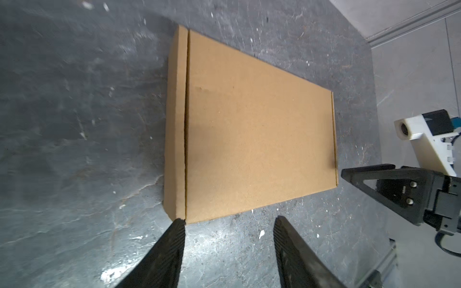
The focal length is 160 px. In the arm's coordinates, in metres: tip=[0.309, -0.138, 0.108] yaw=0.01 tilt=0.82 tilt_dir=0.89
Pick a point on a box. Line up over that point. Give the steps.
Box: pixel (250, 142)
Going straight down, the gripper lands at: (191, 207)
Gap right in the image ≈ 0.066 m
Gap up in the image ≈ 0.056 m
Image right, in the arm's axes = (cos(yaw), sin(yaw)) = (cos(0.01), sin(0.01)) = (1.000, 0.010)
Image up, in the arm's axes = (-sin(yaw), cos(yaw)) = (-0.010, 1.000)
Move = gap right × image right + gap up × image up = 0.066 × (1.000, 0.010) + 0.056 × (-0.010, 1.000) = (0.065, 0.057) m
Target = tip + move = (0.309, -0.138) + (0.065, 0.057) = (0.374, -0.081) m
Distance to move = √(0.065² + 0.057²) = 0.086 m
Lined up to begin with (within 0.02 m)? 0.086 ≥ 0.02, so no
